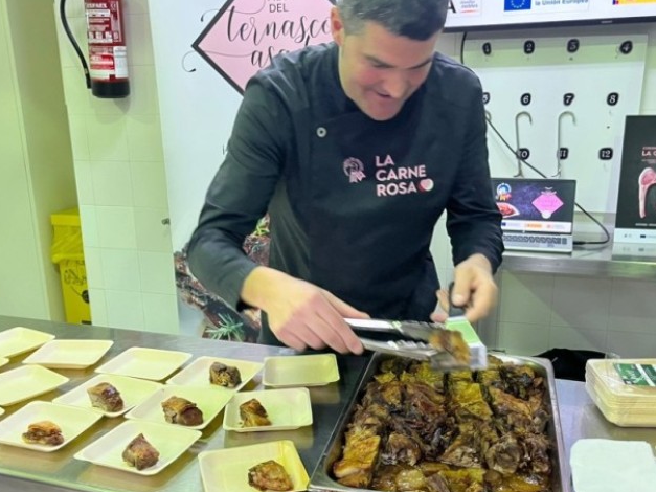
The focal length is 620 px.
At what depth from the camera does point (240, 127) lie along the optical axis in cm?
155

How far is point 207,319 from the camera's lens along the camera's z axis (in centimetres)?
304

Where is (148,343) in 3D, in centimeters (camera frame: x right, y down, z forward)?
(-51, 28, 174)

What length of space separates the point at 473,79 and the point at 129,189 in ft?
7.97

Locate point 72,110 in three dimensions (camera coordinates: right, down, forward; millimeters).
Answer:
(-1483, -788, 3550)

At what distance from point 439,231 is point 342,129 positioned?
1.47 metres

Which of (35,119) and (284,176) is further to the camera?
(35,119)

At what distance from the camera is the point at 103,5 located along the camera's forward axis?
10.2 ft

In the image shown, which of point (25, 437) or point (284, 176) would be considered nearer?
point (25, 437)

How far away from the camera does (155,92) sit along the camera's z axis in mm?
3386

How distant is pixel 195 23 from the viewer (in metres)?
2.69

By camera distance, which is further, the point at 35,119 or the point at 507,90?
the point at 35,119

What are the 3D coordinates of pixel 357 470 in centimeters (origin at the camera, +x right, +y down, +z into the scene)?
(5, 39, 107)

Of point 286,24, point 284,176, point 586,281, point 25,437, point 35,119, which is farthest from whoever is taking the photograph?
point 35,119

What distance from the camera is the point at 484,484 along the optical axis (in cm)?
107

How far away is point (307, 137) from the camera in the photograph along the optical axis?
1.59m

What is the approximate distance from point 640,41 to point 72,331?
8.49 ft

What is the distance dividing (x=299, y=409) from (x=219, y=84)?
5.97 feet

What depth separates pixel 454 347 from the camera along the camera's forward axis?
49.3 inches

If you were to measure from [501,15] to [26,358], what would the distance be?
7.67ft

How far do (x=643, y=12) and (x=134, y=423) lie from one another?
251 centimetres

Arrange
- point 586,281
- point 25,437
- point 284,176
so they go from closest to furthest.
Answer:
point 25,437 → point 284,176 → point 586,281

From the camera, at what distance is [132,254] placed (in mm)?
3671
